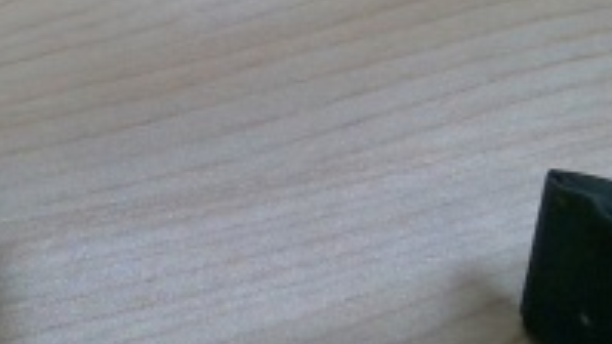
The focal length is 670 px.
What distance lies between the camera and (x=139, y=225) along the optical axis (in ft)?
0.34

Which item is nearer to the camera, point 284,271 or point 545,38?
point 284,271

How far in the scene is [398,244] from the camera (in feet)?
0.36

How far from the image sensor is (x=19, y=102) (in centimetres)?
11.0

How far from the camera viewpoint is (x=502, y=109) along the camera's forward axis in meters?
0.12

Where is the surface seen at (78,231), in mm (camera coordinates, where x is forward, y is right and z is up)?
(101, -36, -9)

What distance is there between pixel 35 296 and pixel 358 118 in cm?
6.1

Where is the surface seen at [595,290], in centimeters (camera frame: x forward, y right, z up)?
(7.9, 3.1, -1.3)

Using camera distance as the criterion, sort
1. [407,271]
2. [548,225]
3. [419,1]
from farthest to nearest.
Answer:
1. [419,1]
2. [407,271]
3. [548,225]

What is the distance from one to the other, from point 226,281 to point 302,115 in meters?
0.03

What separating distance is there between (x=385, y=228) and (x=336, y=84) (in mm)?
28

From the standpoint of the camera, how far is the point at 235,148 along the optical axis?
112 mm

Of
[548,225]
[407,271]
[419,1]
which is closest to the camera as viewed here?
[548,225]

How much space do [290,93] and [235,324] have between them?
0.139ft

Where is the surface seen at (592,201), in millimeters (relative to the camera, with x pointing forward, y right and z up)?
(81, 31, -3)

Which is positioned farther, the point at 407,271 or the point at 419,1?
the point at 419,1

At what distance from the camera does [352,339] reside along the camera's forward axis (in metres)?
0.10

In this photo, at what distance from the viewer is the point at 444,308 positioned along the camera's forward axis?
0.10 metres

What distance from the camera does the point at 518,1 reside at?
0.14 meters

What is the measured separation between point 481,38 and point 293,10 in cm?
3.5

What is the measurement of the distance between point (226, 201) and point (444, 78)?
0.05 metres

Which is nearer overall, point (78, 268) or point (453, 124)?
point (78, 268)

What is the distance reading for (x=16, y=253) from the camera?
0.10 m
